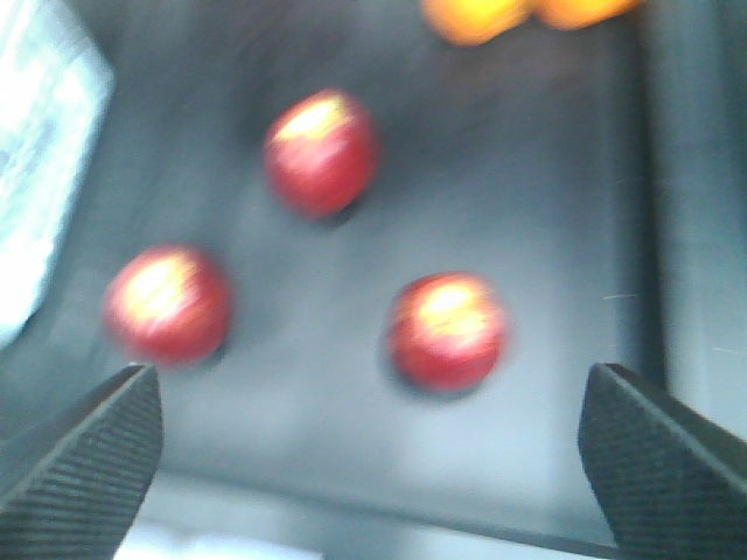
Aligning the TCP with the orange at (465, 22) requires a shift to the right.
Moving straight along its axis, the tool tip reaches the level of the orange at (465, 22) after 38.2 cm.
